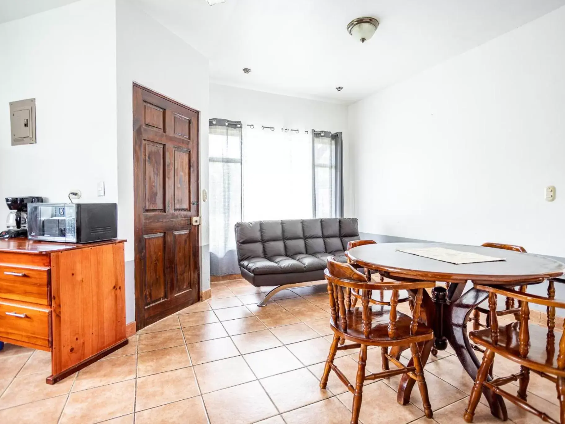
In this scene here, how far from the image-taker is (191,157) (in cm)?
329

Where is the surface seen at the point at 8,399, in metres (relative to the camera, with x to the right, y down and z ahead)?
(-1.56, 1.07, 1.72)

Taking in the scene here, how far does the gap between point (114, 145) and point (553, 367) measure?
9.62ft

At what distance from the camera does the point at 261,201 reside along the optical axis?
4479 mm

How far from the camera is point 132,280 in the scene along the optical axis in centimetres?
257

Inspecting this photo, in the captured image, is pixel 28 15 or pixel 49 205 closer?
pixel 49 205

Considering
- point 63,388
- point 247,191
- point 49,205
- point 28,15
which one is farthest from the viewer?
point 247,191

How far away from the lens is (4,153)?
2738mm

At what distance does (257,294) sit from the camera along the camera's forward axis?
3651 mm

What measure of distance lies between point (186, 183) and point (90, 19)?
1573 millimetres

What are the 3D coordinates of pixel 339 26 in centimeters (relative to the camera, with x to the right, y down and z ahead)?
(55, -179, 285)

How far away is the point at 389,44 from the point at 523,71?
129 centimetres

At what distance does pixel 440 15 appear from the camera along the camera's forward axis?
2.62 meters

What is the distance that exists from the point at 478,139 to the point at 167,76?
3.29m

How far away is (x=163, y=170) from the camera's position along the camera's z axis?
2.91 m

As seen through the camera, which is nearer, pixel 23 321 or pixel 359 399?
pixel 359 399

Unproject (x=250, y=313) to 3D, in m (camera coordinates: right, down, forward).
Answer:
(-0.33, 1.03, 3.03)

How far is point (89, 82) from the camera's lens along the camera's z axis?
244cm

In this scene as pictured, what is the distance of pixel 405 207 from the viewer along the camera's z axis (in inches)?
161

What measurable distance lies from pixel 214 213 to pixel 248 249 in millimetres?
851

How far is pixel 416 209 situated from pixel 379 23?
225cm

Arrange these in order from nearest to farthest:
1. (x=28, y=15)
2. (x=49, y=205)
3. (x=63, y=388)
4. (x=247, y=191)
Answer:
1. (x=63, y=388)
2. (x=49, y=205)
3. (x=28, y=15)
4. (x=247, y=191)
